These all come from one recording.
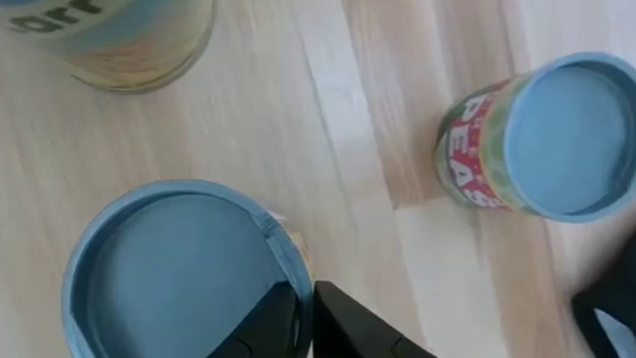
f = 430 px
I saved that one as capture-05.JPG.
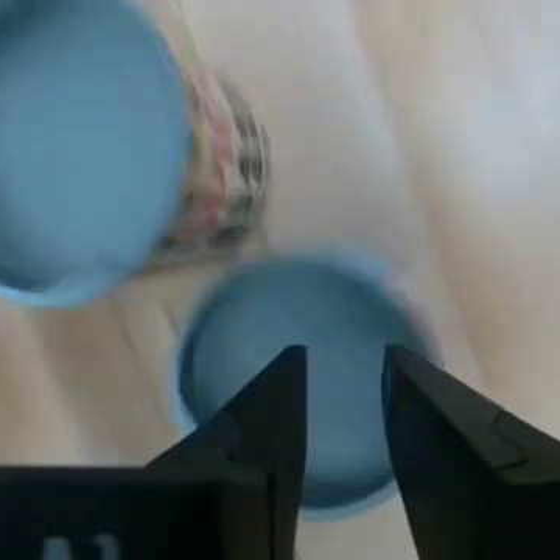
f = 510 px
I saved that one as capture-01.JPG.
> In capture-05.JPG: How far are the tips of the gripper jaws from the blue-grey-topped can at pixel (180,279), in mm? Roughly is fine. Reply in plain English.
Distance from the fingertips to the blue-grey-topped can at pixel (180,279): 36 millimetres.
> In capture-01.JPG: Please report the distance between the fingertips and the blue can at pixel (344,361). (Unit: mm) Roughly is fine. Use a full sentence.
The Euclidean distance from the gripper fingertips to the blue can at pixel (344,361) is 39 millimetres.
